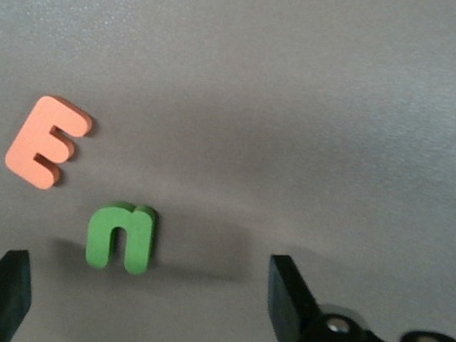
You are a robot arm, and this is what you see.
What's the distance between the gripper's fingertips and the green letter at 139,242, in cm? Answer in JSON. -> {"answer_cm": 1.8}
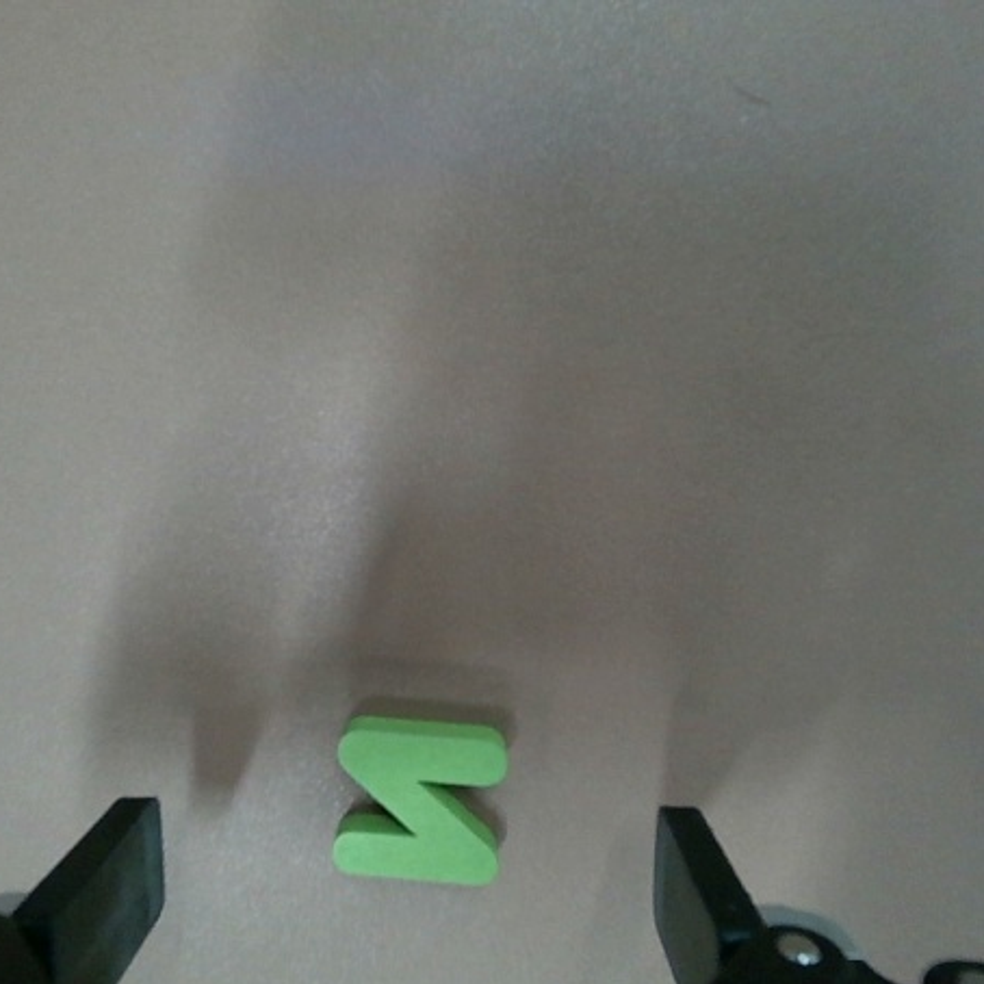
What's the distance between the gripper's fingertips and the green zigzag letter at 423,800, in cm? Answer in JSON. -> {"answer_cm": 1.2}
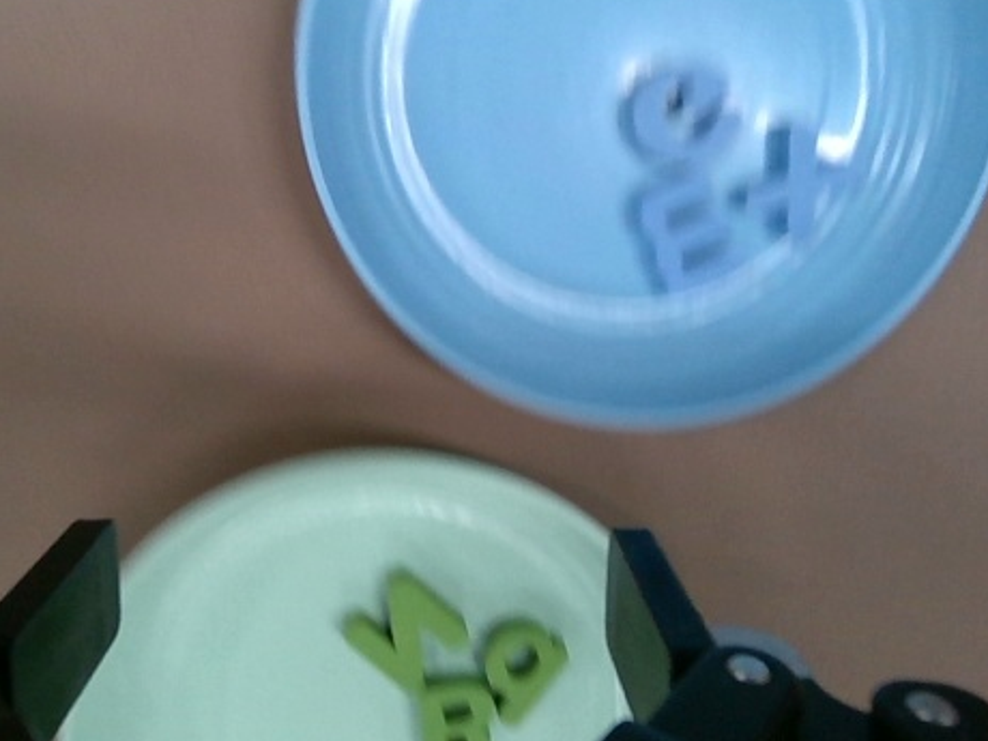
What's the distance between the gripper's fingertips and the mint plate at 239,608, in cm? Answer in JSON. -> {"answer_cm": 12.2}
